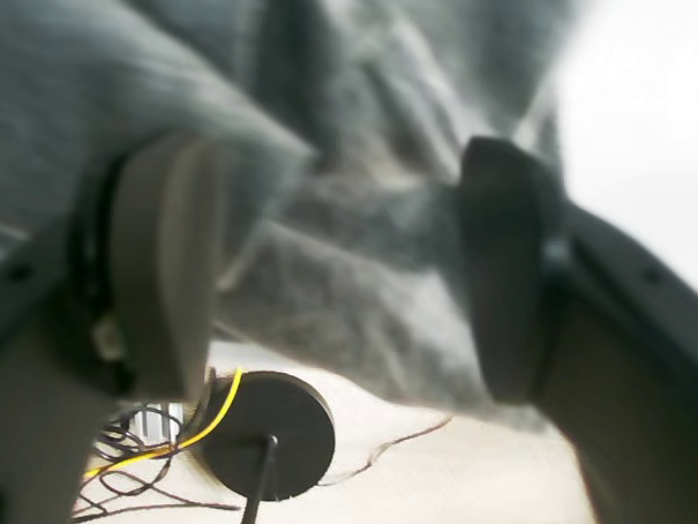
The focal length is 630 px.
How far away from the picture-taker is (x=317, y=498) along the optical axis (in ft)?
3.77

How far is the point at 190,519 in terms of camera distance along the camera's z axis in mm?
1150

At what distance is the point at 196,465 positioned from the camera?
1081 mm

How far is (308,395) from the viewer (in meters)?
1.05

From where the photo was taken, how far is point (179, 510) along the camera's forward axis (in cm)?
114.5

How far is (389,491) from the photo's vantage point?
114.7 cm

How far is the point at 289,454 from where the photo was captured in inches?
41.50

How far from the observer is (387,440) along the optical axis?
1123mm

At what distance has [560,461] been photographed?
114.2 cm
